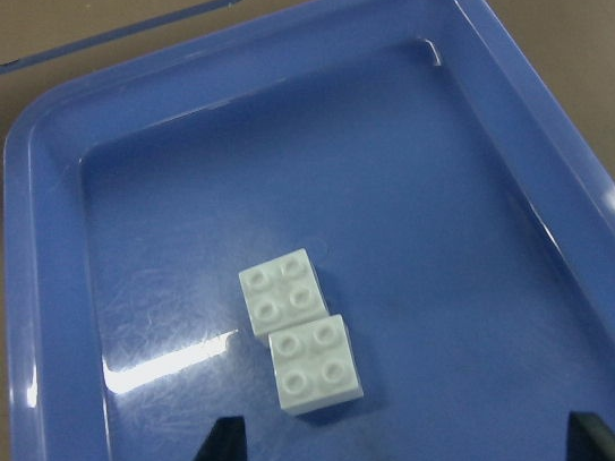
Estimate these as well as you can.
What's the distance between the gripper's fingertips and the shallow blue plastic tray @ (370, 127), in metres?
Answer:
0.177
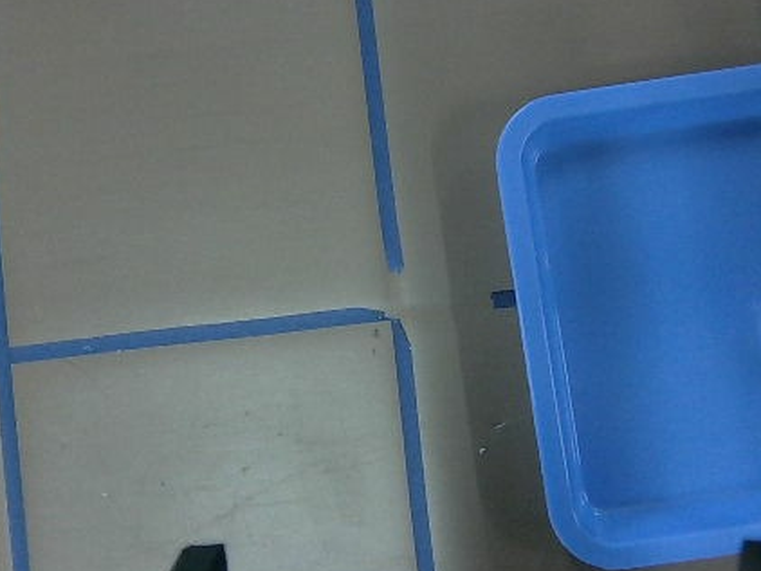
What's the distance between the gripper's fingertips and the shallow blue plastic tray @ (673, 204), in metres?
Answer:
0.370
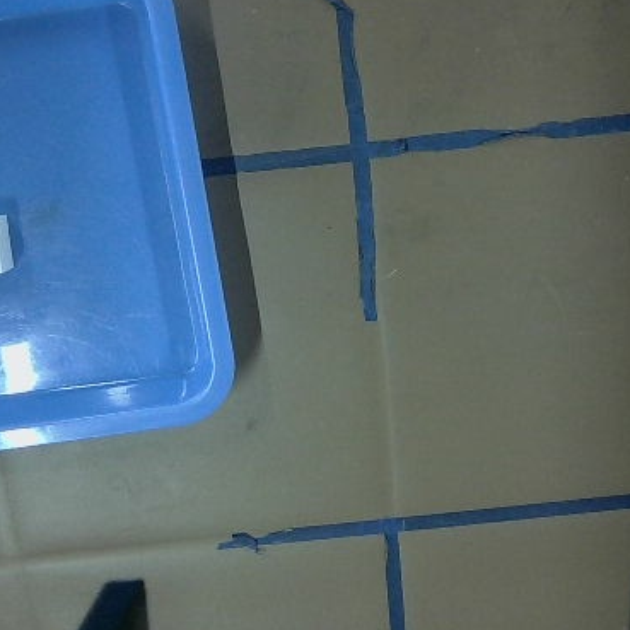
What's the distance between the gripper's fingertips and the shallow blue plastic tray @ (12, 86), in metres?
Answer:
0.389
